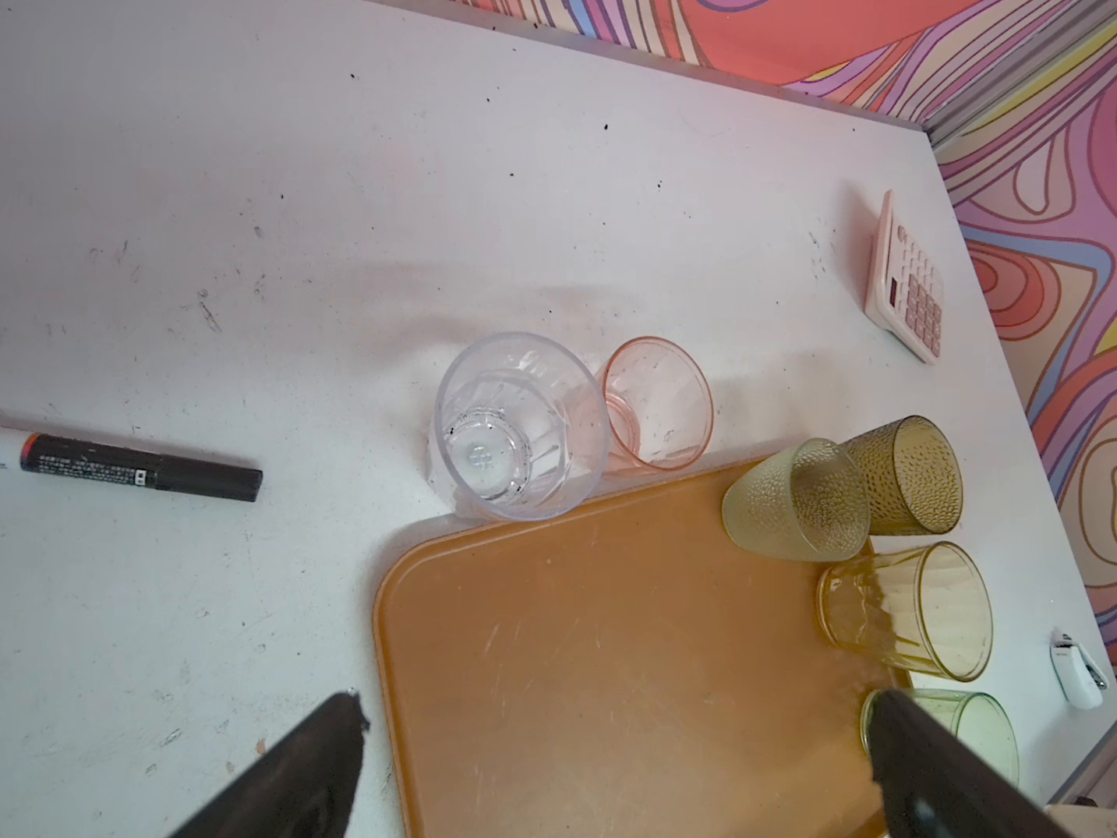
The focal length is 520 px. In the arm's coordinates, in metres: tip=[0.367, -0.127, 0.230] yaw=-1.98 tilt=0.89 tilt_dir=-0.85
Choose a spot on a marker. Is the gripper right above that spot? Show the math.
Marker: pixel (47, 450)
Where the gripper would land: (418, 656)
Offset right in the image: about -0.156 m
Offset up in the image: about 0.081 m
Image right, in the arm's axes = (cos(yaw), sin(yaw)) = (cos(-1.98), sin(-1.98)) = (-0.398, -0.917)
Image up, in the arm's axes = (-sin(yaw), cos(yaw)) = (0.917, -0.398)
Move = offset right * image right + offset up * image up = -0.156 * (-0.398, -0.917) + 0.081 * (0.917, -0.398) = (0.136, 0.111) m
Target = tip + move = (0.367, -0.127) + (0.136, 0.111) = (0.503, -0.016) m
Length of the move = sqrt(0.136^2 + 0.111^2) = 0.176 m
Lined up (within 0.02 m)? 0.176 >= 0.02, so no
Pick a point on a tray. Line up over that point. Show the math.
Tray: pixel (623, 698)
Where the gripper would land: (418, 656)
Offset right in the image: about 0.123 m
Offset up in the image: about -0.026 m
Image right, in the arm's axes = (cos(yaw), sin(yaw)) = (cos(-1.98), sin(-1.98)) = (-0.398, -0.917)
Image up, in the arm's axes = (-sin(yaw), cos(yaw)) = (0.917, -0.398)
Move = offset right * image right + offset up * image up = 0.123 * (-0.398, -0.917) + (-0.026) * (0.917, -0.398) = (-0.073, -0.102) m
Target = tip + move = (0.367, -0.127) + (-0.073, -0.102) = (0.294, -0.229) m
Length of the move = sqrt((-0.073)^2 + (-0.102)^2) = 0.125 m
Lined up before moving (within 0.02 m)? 0.125 >= 0.02, so no
